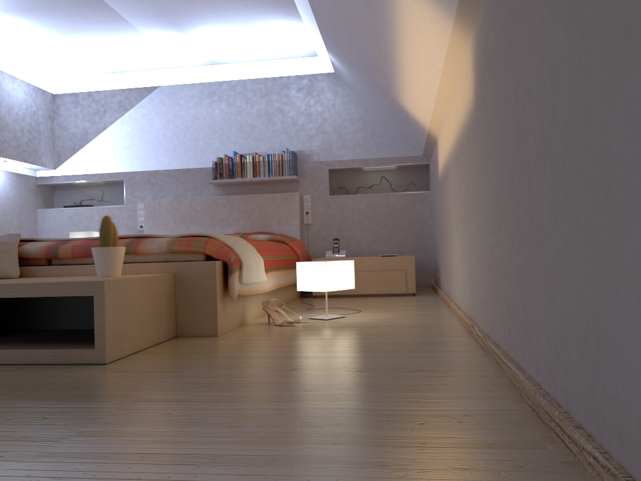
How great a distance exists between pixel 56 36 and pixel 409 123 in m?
3.22

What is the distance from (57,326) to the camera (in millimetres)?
2649

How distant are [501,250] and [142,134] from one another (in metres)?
4.98

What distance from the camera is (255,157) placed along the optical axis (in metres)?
5.56

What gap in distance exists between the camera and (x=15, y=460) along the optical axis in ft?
3.54

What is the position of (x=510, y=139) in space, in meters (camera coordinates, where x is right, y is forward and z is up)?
(0.53, 1.56, 0.28)

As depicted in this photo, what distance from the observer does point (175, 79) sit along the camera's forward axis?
5880mm

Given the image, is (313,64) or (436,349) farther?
(313,64)

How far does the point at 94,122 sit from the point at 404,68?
12.9 feet

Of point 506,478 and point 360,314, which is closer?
point 506,478

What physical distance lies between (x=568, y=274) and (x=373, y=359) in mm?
1010

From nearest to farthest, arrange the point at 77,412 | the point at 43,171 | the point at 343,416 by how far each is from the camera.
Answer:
1. the point at 343,416
2. the point at 77,412
3. the point at 43,171

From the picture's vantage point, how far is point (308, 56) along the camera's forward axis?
5.64 m

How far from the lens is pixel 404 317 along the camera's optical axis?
312 centimetres

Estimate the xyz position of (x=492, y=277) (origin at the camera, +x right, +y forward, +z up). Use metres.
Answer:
(0.60, 1.94, -0.13)

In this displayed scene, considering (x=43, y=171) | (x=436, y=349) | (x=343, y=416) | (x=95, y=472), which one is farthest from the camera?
(x=43, y=171)

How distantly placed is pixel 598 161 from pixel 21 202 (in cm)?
611

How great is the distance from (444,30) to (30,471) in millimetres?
2226

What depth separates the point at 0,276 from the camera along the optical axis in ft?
8.62

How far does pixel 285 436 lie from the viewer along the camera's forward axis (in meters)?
1.17

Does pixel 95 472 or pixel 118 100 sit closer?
pixel 95 472

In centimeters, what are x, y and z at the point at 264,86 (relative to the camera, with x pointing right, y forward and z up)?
(-58, 574, 159)

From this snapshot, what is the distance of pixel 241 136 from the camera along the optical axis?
577 cm
